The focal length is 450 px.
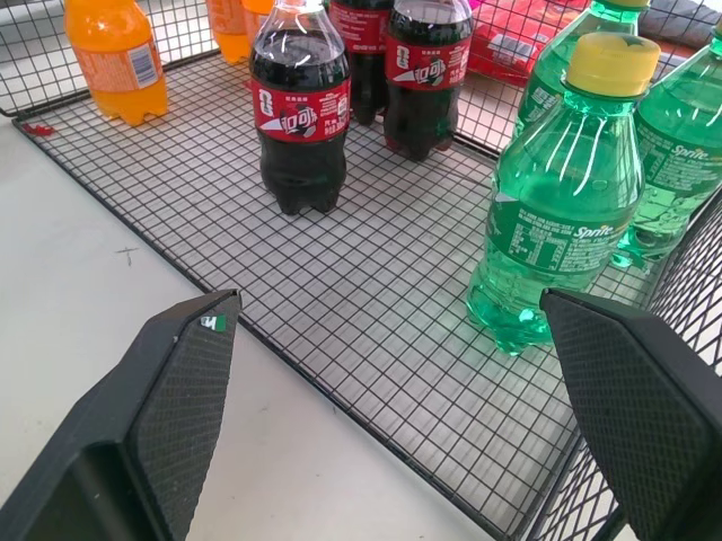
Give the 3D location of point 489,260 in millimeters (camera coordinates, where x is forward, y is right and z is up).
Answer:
(230, 69, 5)

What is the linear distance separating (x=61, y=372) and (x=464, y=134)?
1.173ft

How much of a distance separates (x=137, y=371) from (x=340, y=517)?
0.166 m

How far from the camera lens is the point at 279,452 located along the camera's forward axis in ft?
0.709

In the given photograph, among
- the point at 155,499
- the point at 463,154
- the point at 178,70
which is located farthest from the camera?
the point at 178,70

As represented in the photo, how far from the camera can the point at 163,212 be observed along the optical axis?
0.326 metres

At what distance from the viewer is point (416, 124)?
1.147ft

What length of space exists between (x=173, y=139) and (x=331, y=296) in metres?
0.225

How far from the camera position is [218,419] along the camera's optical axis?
87 mm

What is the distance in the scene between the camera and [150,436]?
6.0 cm

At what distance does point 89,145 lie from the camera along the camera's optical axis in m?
0.377

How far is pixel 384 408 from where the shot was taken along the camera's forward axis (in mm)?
236

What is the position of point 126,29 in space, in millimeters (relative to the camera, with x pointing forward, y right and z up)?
(339, -177, 187)

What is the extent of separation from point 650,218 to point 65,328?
364mm

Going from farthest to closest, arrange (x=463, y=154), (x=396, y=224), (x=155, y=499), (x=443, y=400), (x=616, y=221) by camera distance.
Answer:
(x=463, y=154), (x=396, y=224), (x=443, y=400), (x=616, y=221), (x=155, y=499)

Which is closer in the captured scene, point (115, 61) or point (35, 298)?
point (35, 298)

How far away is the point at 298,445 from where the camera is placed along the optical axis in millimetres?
219

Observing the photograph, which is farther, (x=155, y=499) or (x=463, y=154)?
(x=463, y=154)

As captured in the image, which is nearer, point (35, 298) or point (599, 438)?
point (599, 438)

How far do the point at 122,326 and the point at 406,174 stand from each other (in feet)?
0.795

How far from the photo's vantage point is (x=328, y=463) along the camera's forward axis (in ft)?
0.703

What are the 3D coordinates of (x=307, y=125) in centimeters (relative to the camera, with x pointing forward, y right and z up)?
(27.1, -2.9, 8.9)

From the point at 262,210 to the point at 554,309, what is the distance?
0.881 feet
